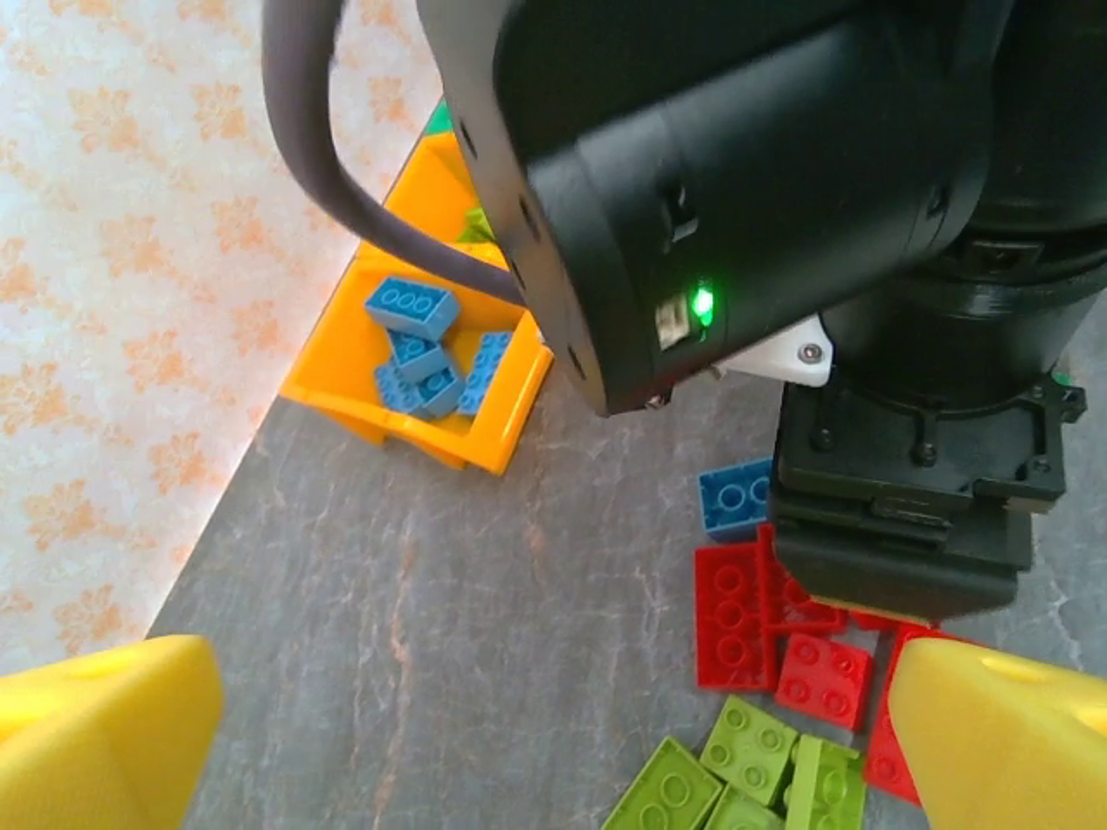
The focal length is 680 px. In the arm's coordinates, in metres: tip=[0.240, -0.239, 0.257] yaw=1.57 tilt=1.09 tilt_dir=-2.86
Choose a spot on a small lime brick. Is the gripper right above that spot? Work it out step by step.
Small lime brick: pixel (748, 751)
Where the gripper would land: (841, 782)
Error right in the picture ≈ -0.034 m
Error up in the picture ≈ 0.014 m
Picture right, in the arm's axes = (cos(yaw), sin(yaw)) = (cos(1.57), sin(1.57)) = (0.001, 1.000)
Picture up, in the arm's axes = (-sin(yaw), cos(yaw)) = (-1.000, 0.001)
Move = error right × picture right + error up × picture up = -0.034 × (0.001, 1.000) + 0.014 × (-1.000, 0.001) = (-0.014, -0.034) m
New position = tip + move = (0.240, -0.239) + (-0.014, -0.034) = (0.226, -0.273) m
Length of the move = √((-0.014)² + (-0.034)²) = 0.037 m
Lined up (within 0.02 m)? 0.037 ≥ 0.02, so no
